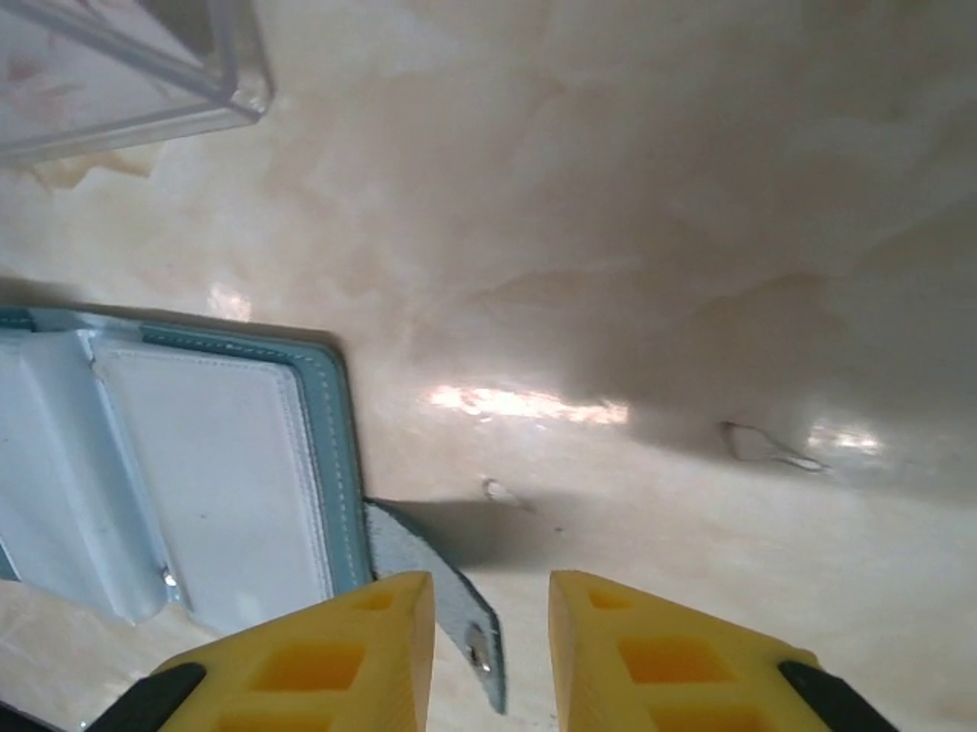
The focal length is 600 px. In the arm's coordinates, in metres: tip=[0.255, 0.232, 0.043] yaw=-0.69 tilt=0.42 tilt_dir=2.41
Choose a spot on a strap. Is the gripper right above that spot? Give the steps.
Strap: pixel (399, 548)
Going straight down, the gripper lands at: (561, 479)
Offset right in the image ~ -0.037 m
Offset up in the image ~ -0.026 m
Image right, in the arm's axes = (cos(yaw), sin(yaw)) = (cos(-0.69), sin(-0.69)) = (0.771, -0.637)
Image up, in the arm's axes = (-sin(yaw), cos(yaw)) = (0.637, 0.771)
Move = offset right * image right + offset up * image up = -0.037 * (0.771, -0.637) + (-0.026) * (0.637, 0.771) = (-0.045, 0.004) m
Goal = tip + move = (0.255, 0.232) + (-0.045, 0.004) = (0.210, 0.236) m
Distance to move = sqrt((-0.045)**2 + 0.004**2) = 0.045 m
Lined up (within 0.02 m)? 0.045 >= 0.02, so no
